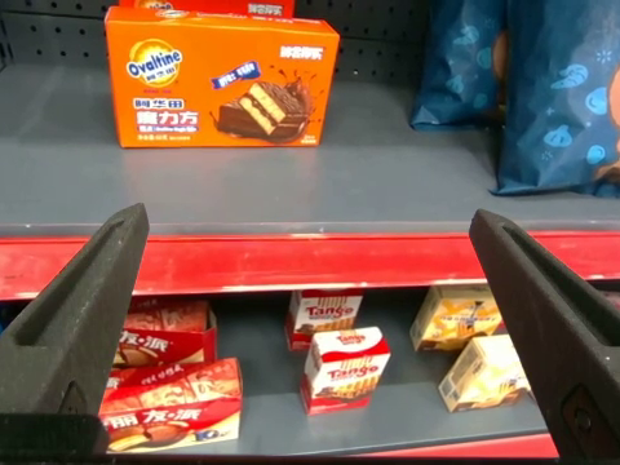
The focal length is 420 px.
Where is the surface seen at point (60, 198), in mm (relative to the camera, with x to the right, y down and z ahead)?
(-172, -24, 274)

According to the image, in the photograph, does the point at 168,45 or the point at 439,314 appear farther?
the point at 439,314

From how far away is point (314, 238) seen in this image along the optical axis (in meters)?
0.304

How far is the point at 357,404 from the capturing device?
0.616 m

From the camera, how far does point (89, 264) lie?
0.300 feet

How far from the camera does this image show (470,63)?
42.6cm

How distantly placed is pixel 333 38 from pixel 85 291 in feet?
0.983

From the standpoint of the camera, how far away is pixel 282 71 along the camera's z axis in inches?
13.04

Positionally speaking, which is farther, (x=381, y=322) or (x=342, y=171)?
(x=381, y=322)

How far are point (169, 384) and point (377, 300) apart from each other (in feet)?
1.363

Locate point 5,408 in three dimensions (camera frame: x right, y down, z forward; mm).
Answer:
(-45, 26, 59)

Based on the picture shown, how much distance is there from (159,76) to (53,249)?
0.480 feet

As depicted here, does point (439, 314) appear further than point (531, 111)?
Yes

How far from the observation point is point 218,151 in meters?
0.355

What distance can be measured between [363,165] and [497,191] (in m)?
0.114

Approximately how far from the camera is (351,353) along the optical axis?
0.541 metres

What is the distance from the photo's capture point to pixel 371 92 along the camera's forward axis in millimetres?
518
